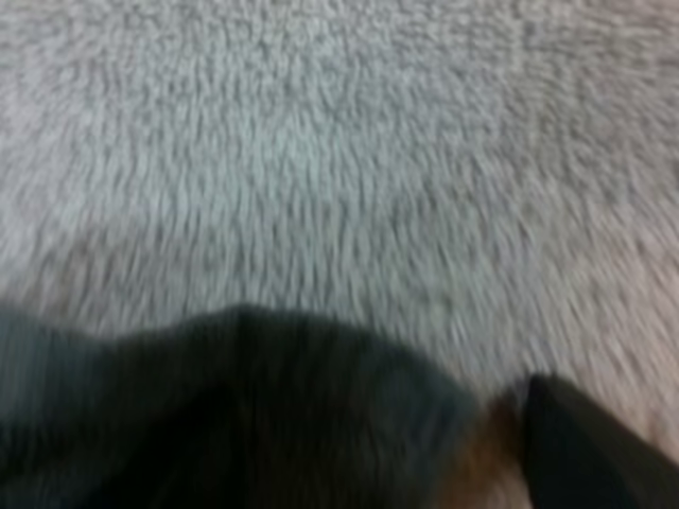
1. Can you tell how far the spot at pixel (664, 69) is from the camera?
10.4 cm.
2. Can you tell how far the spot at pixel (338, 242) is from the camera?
12.1 cm.
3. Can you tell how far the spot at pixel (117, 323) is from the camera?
12.3 cm.
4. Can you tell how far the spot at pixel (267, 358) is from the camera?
12.5 cm.
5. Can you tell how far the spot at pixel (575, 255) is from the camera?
11.2 cm.
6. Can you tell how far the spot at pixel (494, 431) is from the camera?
12.7 cm.
